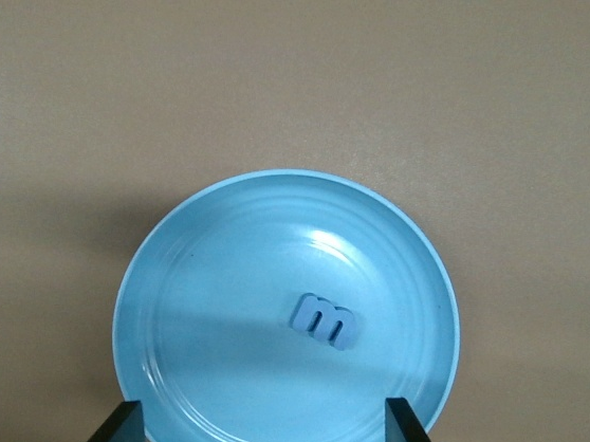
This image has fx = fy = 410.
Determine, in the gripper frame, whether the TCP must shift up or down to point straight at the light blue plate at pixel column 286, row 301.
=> Up
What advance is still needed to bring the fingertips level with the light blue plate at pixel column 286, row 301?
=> About 3.4 inches
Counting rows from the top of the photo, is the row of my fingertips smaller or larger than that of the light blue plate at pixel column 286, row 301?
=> Larger
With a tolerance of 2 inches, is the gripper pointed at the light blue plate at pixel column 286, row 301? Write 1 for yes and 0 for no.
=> 1
